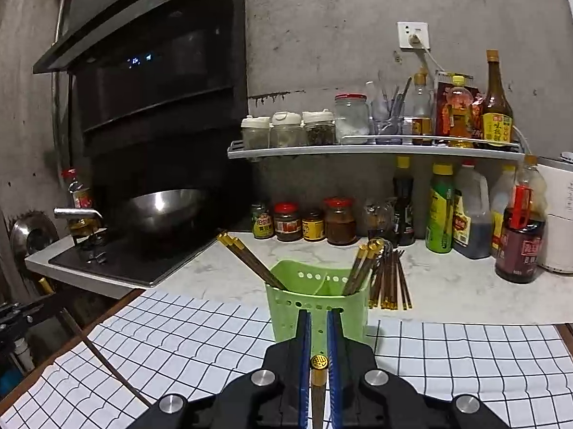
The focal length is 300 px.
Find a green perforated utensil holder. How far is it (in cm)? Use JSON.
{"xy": [323, 286], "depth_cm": 45.5}
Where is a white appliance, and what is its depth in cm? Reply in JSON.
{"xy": [563, 251], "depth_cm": 56.4}
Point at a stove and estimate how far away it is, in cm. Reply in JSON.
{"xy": [135, 259], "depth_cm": 80.1}
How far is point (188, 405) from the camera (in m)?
0.064
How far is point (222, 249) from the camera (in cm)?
89.2
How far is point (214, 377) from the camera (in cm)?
39.4
